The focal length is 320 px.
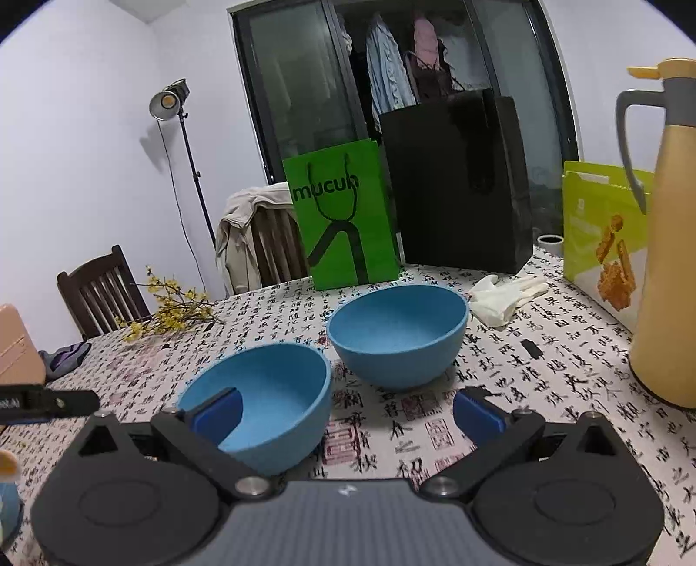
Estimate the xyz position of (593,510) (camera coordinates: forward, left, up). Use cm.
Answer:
(3.7, -4.4, -3.5)

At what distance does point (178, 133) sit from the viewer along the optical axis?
4.920 feet

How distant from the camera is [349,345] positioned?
377mm

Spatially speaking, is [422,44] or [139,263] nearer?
[139,263]

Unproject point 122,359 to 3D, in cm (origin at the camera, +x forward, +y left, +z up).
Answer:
(58.4, 50.2, -10.0)

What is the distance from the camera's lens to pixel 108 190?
1.128 meters

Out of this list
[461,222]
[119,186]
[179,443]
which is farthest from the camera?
[119,186]

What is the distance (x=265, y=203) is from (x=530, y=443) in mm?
1354

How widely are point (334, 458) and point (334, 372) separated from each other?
0.448 feet

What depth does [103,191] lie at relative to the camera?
1.089 metres

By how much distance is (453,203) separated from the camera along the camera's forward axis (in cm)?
55.7

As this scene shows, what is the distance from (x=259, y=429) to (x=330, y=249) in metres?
0.406

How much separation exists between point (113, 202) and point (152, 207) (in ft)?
1.204

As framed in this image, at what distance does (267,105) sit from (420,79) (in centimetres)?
147.9

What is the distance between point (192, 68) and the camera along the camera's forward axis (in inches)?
56.27

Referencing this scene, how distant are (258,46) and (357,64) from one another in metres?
0.951

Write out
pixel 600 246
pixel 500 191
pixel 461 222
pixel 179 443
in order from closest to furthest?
pixel 179 443, pixel 600 246, pixel 500 191, pixel 461 222

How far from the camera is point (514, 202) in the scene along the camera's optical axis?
485 mm

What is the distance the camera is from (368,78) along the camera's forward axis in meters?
2.236

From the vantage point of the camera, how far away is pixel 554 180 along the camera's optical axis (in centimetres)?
213.2

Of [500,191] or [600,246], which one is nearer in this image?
[600,246]

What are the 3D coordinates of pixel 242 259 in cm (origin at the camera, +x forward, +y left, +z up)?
(131.4, 45.4, 23.5)

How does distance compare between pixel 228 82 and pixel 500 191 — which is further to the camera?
pixel 228 82
